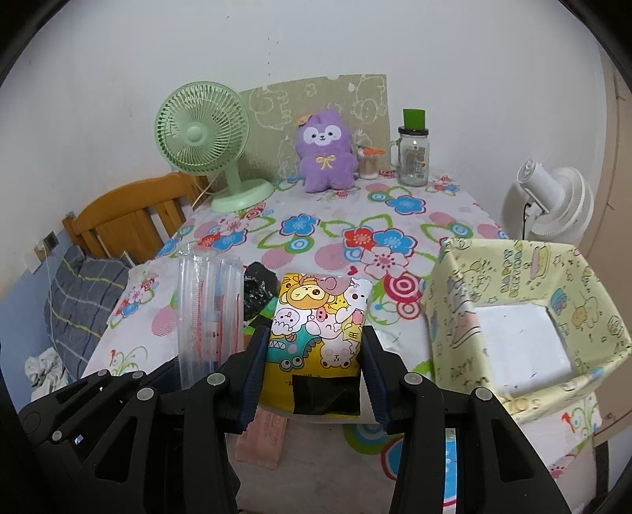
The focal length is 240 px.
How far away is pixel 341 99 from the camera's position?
53.3 centimetres

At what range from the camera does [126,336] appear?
0.293m

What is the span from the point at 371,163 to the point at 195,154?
424mm

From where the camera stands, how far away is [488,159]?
0.574m

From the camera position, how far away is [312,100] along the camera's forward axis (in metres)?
0.539

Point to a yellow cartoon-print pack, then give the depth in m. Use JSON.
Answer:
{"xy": [320, 316], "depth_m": 0.119}

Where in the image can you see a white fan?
[553,202]

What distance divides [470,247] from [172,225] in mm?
901

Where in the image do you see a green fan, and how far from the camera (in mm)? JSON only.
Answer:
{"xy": [209, 138], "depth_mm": 409}

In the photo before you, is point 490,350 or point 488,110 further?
point 488,110

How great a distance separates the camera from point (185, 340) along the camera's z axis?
0.109 metres

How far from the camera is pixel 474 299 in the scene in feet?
0.742

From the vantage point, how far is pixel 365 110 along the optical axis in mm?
547

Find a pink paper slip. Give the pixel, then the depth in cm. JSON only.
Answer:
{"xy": [263, 439], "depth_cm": 17.6}

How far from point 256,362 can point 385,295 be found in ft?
0.756

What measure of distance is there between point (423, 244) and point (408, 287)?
103mm

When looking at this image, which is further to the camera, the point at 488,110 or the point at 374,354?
the point at 488,110

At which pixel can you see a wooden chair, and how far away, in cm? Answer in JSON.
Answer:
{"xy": [130, 218], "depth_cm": 75.1}

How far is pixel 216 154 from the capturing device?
44.1 cm

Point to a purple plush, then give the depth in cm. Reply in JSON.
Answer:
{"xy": [326, 152], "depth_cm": 52.3}

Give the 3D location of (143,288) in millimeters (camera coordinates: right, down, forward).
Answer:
(-324, 32, 380)

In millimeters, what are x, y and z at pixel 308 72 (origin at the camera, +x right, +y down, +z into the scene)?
(-14, -525, 484)

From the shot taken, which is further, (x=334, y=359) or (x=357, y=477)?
(x=357, y=477)
